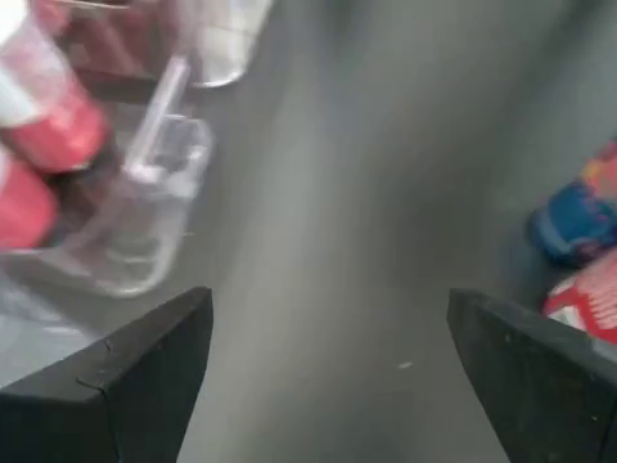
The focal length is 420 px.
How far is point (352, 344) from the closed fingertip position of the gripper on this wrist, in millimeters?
149

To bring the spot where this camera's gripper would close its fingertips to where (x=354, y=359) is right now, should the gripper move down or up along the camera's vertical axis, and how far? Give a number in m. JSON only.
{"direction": "down", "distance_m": 0.055}

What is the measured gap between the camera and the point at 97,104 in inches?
12.40

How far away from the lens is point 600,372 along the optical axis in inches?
2.56

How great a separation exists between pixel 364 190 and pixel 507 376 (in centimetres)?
21.5

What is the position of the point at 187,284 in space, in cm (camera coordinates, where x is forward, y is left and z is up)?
(26.0, 7.7, -3.4)

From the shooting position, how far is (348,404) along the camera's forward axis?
235 millimetres

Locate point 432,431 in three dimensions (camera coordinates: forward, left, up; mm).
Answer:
(231, -68, -111)

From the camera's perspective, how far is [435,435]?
23.1 centimetres

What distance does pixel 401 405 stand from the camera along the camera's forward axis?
0.775 feet

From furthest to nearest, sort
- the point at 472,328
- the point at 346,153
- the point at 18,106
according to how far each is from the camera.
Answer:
the point at 346,153 > the point at 18,106 > the point at 472,328

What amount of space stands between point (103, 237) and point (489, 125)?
0.942ft

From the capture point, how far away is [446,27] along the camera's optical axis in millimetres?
355

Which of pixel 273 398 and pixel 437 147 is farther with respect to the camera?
pixel 437 147

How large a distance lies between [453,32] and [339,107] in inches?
4.94

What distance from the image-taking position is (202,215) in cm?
28.0

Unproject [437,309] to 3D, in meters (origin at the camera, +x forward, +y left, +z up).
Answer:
(0.259, -0.079, -0.048)

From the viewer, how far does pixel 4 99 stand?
22.2 centimetres

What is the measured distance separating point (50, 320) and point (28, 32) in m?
0.17

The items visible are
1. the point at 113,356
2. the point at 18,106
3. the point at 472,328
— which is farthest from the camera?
the point at 18,106

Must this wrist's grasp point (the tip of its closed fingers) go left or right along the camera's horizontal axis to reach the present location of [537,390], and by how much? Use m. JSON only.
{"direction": "right", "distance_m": 0.035}

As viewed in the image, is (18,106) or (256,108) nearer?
(18,106)

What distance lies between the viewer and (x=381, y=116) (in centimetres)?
31.6

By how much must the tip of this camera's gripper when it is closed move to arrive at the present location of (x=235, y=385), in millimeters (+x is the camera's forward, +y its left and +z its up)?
(128, 48, -69)

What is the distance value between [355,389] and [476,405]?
6.9 cm

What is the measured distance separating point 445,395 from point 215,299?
0.15m

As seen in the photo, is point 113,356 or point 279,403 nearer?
point 113,356
